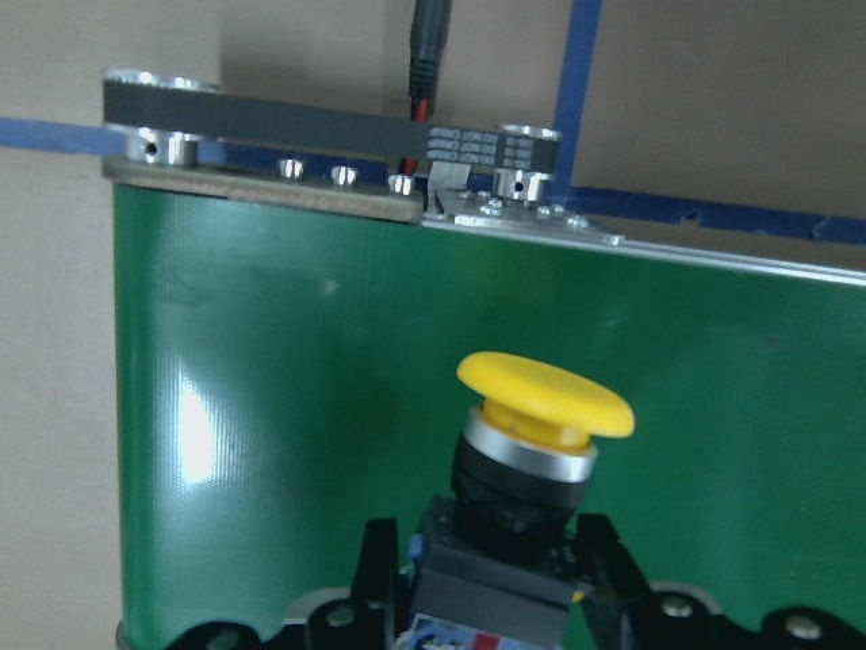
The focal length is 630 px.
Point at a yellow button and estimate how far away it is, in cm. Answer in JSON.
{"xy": [543, 405], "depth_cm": 13.9}
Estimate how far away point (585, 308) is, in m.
0.172
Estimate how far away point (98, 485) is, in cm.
26.0
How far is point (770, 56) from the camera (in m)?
0.221
